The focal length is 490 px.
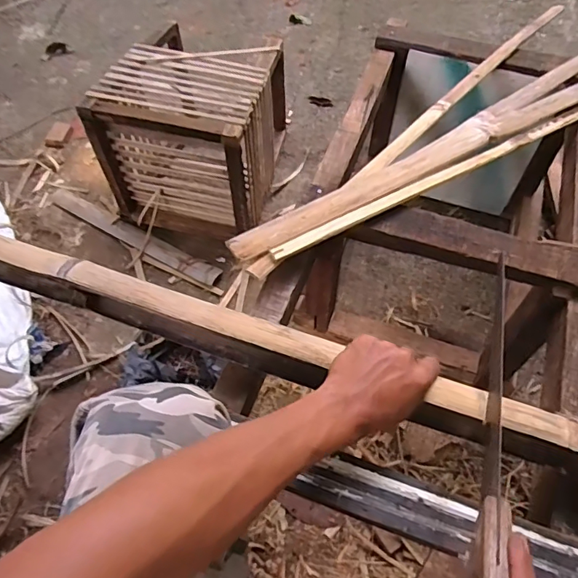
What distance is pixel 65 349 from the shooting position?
96.5cm

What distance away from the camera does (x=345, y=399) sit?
42.8cm

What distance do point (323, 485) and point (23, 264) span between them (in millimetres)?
401

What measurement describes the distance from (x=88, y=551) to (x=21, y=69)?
162.4 cm

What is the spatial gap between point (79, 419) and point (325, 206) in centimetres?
38.3

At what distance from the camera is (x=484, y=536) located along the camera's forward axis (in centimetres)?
34.2

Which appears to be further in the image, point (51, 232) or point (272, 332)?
point (51, 232)

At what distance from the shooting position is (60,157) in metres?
1.27

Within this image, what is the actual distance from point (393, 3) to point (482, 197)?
0.90 metres

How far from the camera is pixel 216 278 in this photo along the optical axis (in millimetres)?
1020

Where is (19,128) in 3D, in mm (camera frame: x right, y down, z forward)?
(-734, -438, 1339)

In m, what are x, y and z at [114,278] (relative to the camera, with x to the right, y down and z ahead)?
(-0.188, -0.011, 0.530)

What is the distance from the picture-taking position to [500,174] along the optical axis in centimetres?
99.2

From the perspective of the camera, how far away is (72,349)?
971mm

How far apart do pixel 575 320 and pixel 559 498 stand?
0.21 metres

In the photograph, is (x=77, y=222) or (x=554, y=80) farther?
(x=77, y=222)

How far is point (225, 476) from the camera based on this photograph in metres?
0.31

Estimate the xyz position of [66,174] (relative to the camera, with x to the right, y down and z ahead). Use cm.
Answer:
(-56.2, -29.0, 123.6)

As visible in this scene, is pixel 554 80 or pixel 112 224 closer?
pixel 554 80

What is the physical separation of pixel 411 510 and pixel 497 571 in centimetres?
14.3

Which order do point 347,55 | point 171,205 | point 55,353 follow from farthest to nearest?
point 347,55
point 171,205
point 55,353

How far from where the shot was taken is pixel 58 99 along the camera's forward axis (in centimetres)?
139.5

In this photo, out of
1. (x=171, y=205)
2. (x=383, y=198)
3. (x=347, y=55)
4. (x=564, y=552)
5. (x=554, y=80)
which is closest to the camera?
(x=564, y=552)
